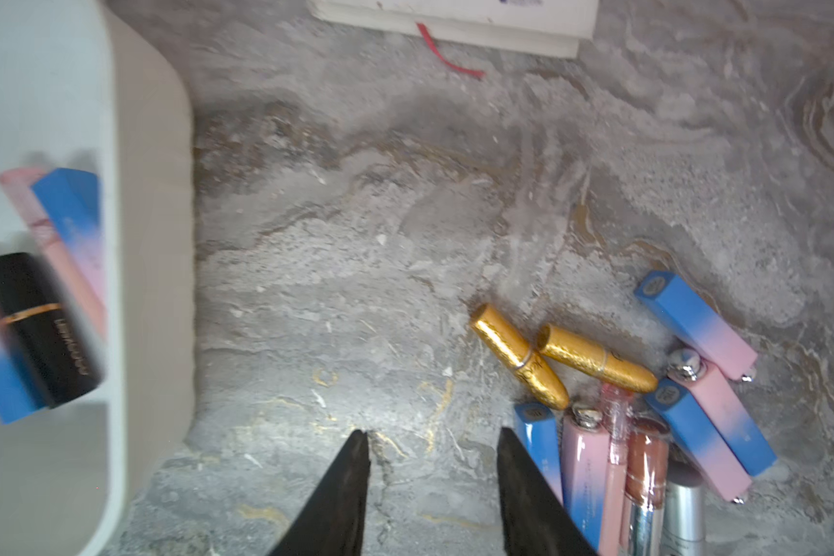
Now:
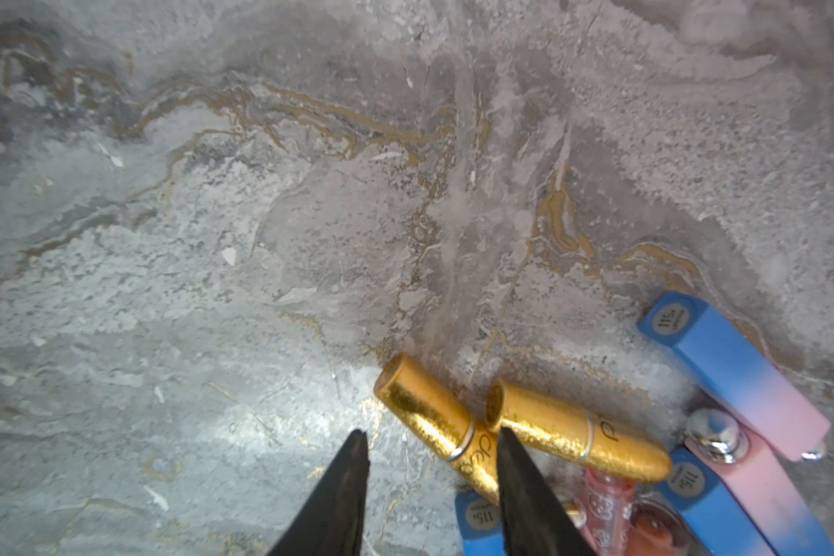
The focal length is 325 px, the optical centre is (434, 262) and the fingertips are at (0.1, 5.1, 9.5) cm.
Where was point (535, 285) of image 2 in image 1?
[568, 264]
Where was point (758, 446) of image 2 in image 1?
[712, 369]
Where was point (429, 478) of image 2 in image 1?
[496, 393]
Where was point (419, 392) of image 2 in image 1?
[496, 327]
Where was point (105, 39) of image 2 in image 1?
[324, 111]
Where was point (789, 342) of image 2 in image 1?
[734, 308]
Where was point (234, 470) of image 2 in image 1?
[370, 381]
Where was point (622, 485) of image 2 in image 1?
[625, 394]
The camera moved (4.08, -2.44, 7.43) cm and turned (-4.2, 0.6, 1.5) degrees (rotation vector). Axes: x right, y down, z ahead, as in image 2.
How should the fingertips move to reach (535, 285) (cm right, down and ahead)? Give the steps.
Same point in image 1: (568, 264)
Lens distortion: small
With the camera's turn undone = (568, 264) rotated by (4.2, -0.6, -1.5) degrees = (564, 237)
Parallax in y = 237 - 285 = -48 px
Pixels from centre = 237 - 262 = -25 px
Depth = (focal length × move down - pixels from centre × move ahead) / parallax = (325 × (-2.44) - (-25) × 7.43) / (-48) = (-793 - (-185.75)) / (-48) = -607.25 / (-48) = 12.7 cm
Right of the camera = (x - centre x) × depth / focal length = (535 - 434) × 12.7 / 325 = 3.9 cm
Down from the camera = (y - centre y) × depth / focal length = (285 - 262) × 12.7 / 325 = 0.9 cm
Offset = (right, down, depth) - fingertips = (3.9, 0.9, 12.7) - (0.1, 5.1, 9.5) = (3.8, -4.2, 3.2) cm
Would the fingertips close on that exact spot? no
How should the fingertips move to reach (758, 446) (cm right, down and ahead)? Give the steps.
Same point in image 1: (712, 369)
Lens distortion: small
With the camera's turn undone = (712, 369) rotated by (4.2, -0.6, -1.5) degrees = (703, 335)
Parallax in y = 335 - 446 = -111 px
Pixels from centre = 335 - 262 = 73 px
Depth = (focal length × move down - pixels from centre × move ahead) / parallax = (325 × (-2.44) - 73 × 7.43) / (-111) = (-793 - 542.39) / (-111) = -1335.39 / (-111) = 12.0 cm
Right of the camera ≈ 12.0 cm
Down from the camera ≈ 6.3 cm
Offset = (right, down, depth) - fingertips = (12.0, 6.3, 12.0) - (0.1, 5.1, 9.5) = (11.9, 1.2, 2.5) cm
Would the fingertips close on that exact spot? no
